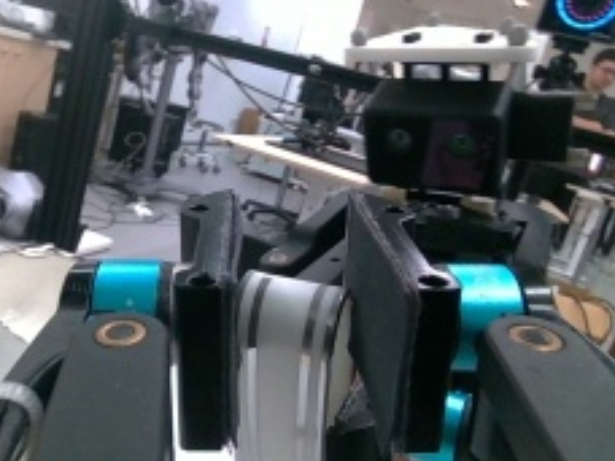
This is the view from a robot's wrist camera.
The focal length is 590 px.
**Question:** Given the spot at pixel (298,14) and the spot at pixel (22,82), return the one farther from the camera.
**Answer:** the spot at pixel (298,14)

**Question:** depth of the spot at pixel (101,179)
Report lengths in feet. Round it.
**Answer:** 12 ft

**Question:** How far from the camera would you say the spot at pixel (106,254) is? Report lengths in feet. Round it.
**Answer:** 8 ft

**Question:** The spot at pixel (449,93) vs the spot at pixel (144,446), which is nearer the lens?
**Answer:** the spot at pixel (144,446)

